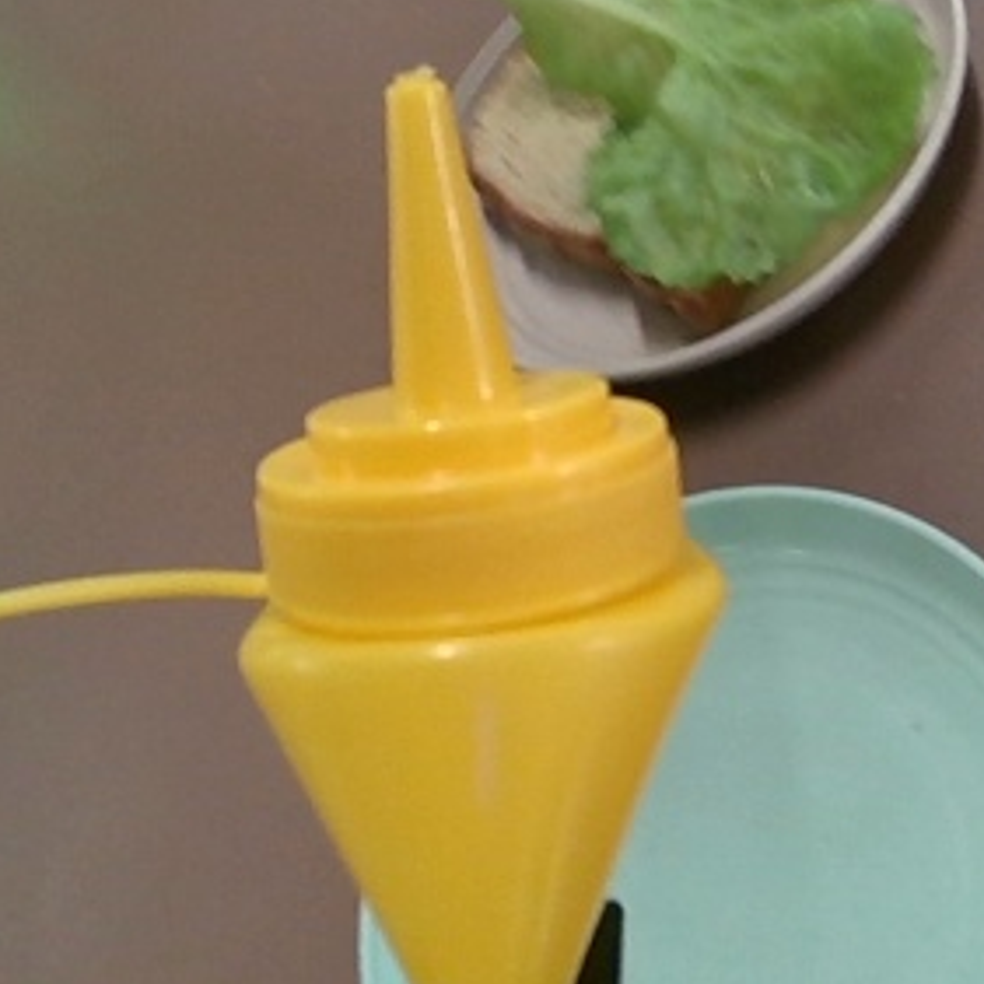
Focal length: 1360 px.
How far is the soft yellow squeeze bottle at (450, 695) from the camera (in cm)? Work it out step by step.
Actual size ~ 3.6 cm
Opposite edges: (246, 641), (652, 750)
Size in pixels = sqrt((652 - 246)**2 + (750 - 641)**2) = 420 px
Depth = focal length * actual size / size in pixels = 1360 * 3.6 / 420 = 11.7 cm
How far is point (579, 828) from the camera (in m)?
0.11
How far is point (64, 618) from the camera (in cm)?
51.4
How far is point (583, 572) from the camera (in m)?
0.11
